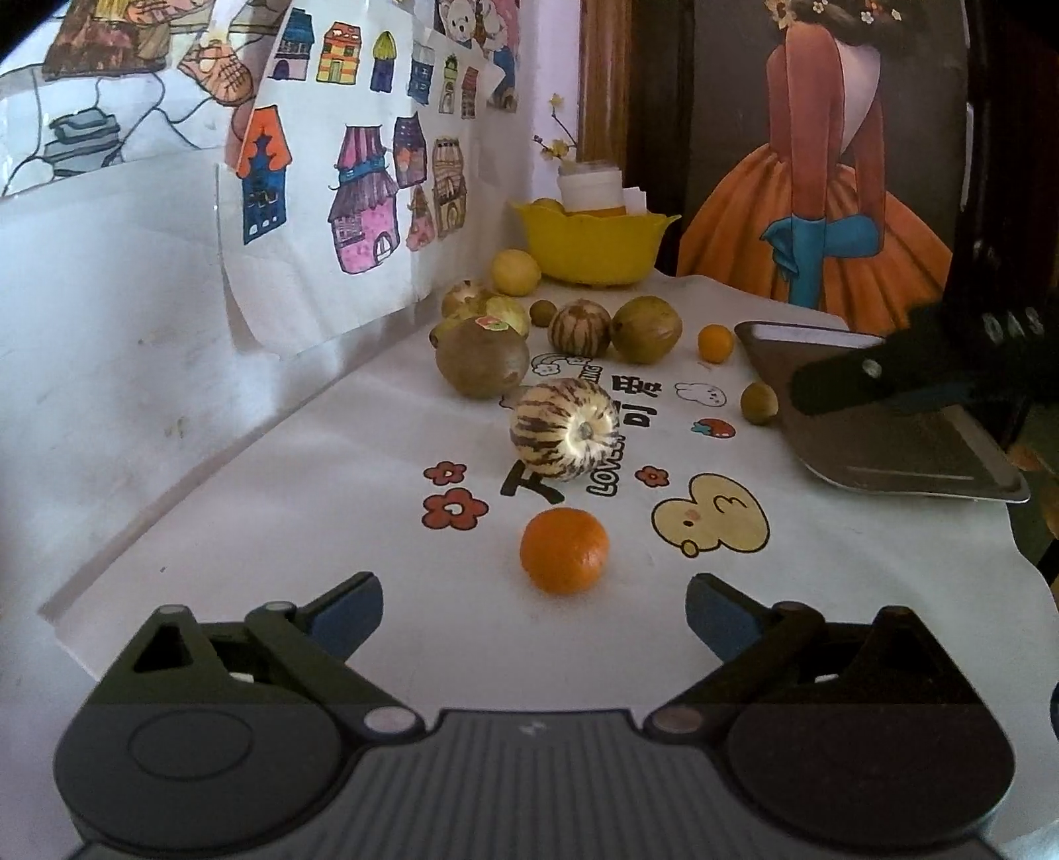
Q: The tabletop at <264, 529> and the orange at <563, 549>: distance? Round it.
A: 14 cm
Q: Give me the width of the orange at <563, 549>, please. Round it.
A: 3 cm
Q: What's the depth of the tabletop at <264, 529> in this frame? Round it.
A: 20 cm
